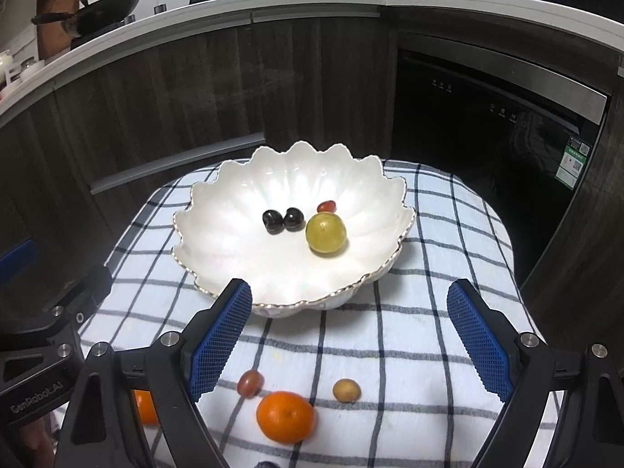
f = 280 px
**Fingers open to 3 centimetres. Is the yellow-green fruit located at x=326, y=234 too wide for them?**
Yes

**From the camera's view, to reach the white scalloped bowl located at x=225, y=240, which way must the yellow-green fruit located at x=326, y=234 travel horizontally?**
left

